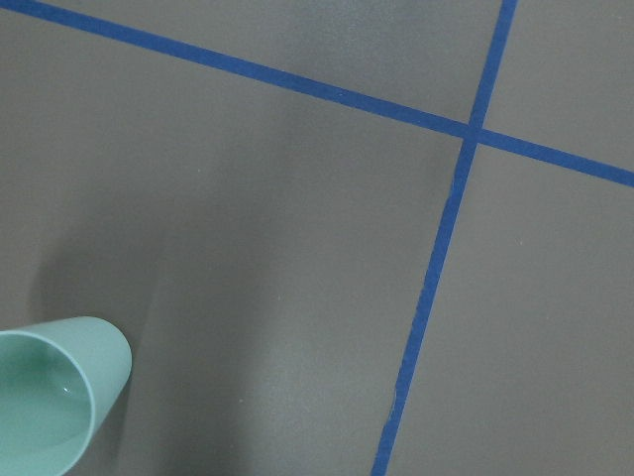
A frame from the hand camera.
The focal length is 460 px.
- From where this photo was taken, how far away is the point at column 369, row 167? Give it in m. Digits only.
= 0.304
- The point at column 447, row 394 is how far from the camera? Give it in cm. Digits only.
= 31.3
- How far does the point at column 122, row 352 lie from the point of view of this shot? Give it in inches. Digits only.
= 11.1
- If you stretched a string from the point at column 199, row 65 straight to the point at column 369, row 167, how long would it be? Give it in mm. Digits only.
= 128
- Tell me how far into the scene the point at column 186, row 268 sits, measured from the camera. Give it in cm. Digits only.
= 30.0
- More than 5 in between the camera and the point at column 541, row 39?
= Yes
